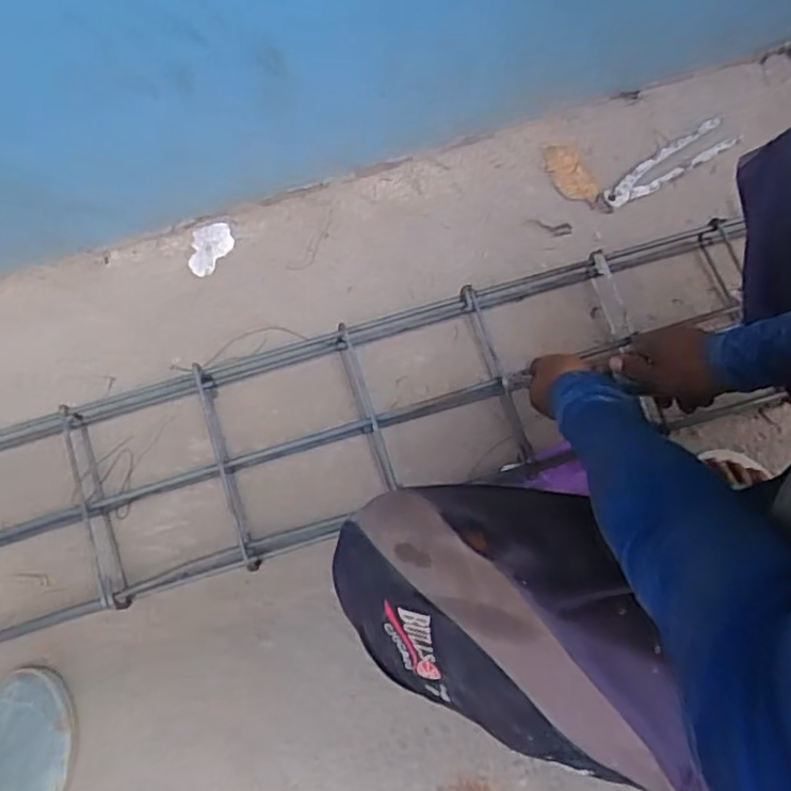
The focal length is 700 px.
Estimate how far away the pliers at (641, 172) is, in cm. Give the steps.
Opposite edges: (596, 198), (721, 125)
True size across the line of sight ≈ 19.7 cm
Size in the image = sqrt((721 - 596)^2 + (198 - 125)^2) = 145 px
Distance = focal length * true size / size in the image = 700 * 19.7 / 145 = 95.1 cm
